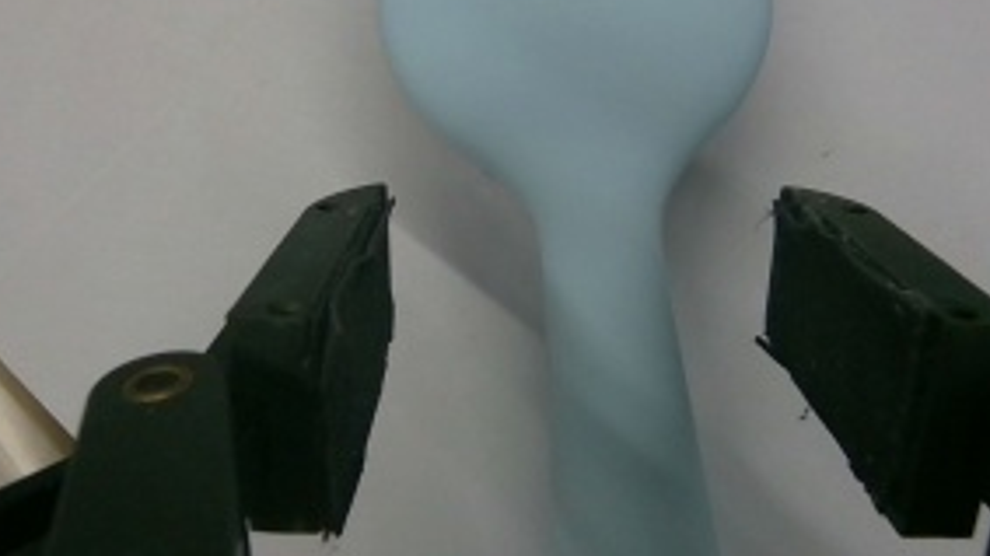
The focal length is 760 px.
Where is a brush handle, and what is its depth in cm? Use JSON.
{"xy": [634, 526], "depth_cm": 11.2}
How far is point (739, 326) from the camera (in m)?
0.147
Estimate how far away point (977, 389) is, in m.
0.069
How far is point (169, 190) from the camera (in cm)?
16.6
